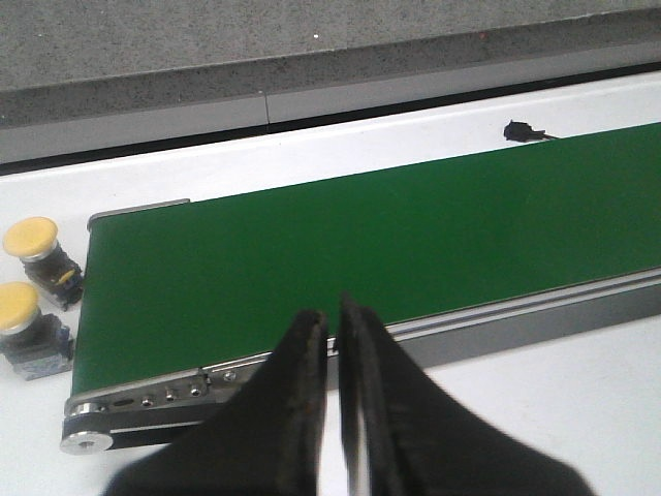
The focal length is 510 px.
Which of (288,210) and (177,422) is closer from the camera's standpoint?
(177,422)

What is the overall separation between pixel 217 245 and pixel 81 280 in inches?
5.21

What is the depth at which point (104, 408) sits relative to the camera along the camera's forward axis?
11.90 inches

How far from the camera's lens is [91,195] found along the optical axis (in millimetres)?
520

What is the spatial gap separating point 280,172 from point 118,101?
177 mm

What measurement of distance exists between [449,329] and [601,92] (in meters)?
0.453

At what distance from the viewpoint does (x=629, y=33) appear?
0.605 meters

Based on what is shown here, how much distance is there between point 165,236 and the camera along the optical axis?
1.278ft

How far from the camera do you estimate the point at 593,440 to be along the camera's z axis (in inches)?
13.58

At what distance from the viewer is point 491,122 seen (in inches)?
23.53

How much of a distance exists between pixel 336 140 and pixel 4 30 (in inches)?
15.24

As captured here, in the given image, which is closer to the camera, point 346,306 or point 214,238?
point 346,306

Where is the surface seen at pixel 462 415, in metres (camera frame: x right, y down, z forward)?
(0.019, 0.027, 0.073)

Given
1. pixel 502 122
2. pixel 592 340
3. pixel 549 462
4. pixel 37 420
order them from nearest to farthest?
pixel 549 462 < pixel 37 420 < pixel 592 340 < pixel 502 122

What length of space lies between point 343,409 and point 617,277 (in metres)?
0.305

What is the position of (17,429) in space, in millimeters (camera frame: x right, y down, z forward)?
(-222, 144, 360)

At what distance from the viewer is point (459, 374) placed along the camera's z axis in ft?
1.251

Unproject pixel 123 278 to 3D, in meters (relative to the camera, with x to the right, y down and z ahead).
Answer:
(-0.148, 0.038, 0.363)

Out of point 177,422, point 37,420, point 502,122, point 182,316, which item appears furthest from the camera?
point 502,122

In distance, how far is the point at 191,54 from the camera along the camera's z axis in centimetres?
52.4

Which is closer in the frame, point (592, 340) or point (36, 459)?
point (36, 459)

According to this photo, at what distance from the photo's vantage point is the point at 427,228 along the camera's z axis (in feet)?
1.279

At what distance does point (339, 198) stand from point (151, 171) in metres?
0.242
